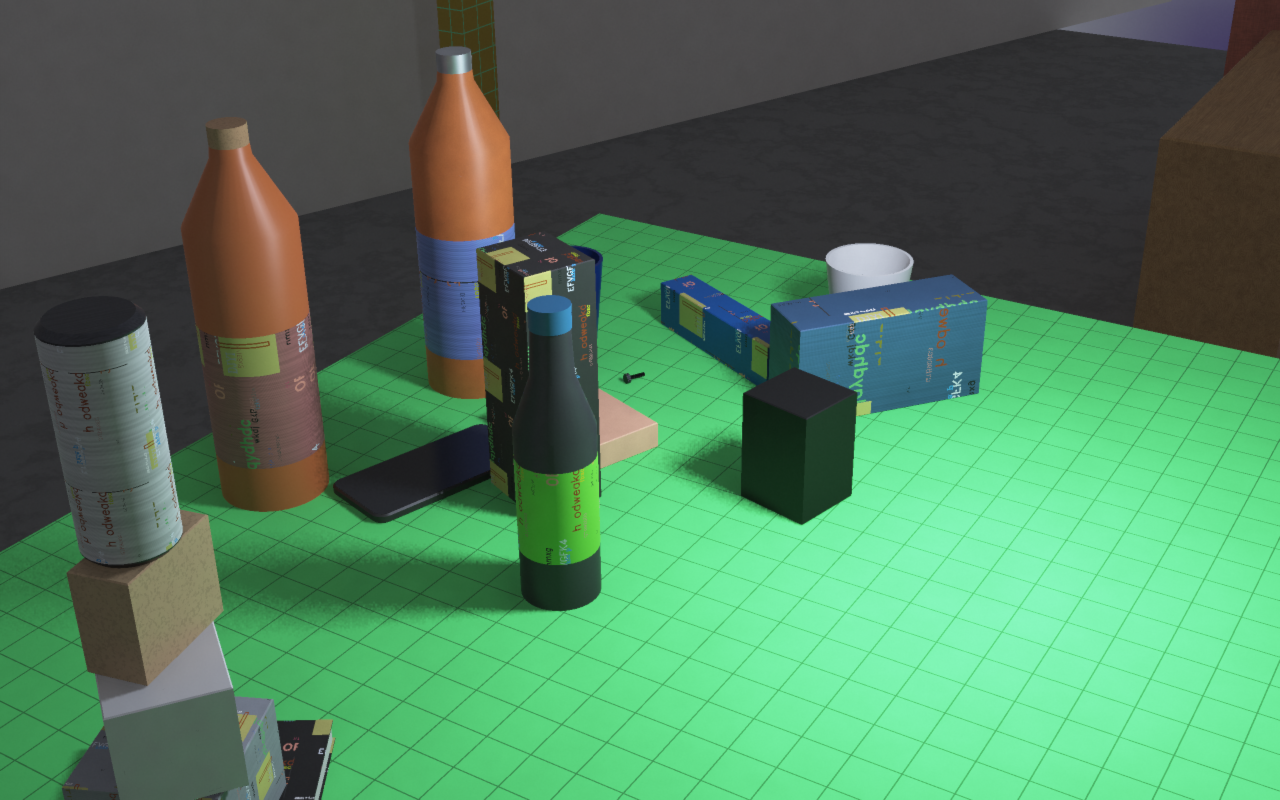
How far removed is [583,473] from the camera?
1.106 metres

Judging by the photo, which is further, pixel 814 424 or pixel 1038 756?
pixel 814 424

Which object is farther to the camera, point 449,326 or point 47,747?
point 449,326

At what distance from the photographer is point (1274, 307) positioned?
2904 millimetres

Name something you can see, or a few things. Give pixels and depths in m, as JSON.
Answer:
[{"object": "bottle", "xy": [556, 469], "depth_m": 1.096}]

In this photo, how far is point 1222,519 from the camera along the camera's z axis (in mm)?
1250

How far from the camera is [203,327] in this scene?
1.216 m

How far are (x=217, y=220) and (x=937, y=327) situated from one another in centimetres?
62.2

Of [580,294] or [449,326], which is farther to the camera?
[449,326]

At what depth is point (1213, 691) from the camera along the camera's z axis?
105.9cm

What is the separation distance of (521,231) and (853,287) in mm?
2566

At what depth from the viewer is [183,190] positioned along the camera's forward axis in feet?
12.672

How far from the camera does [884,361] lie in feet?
4.572

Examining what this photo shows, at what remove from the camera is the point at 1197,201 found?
2902 millimetres

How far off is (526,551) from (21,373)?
246.5 cm

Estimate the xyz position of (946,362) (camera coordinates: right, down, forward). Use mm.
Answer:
(275, -34, 1418)

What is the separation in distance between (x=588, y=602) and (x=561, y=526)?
0.241ft

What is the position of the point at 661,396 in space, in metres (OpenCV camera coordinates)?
(0.020, -0.003, 1.450)
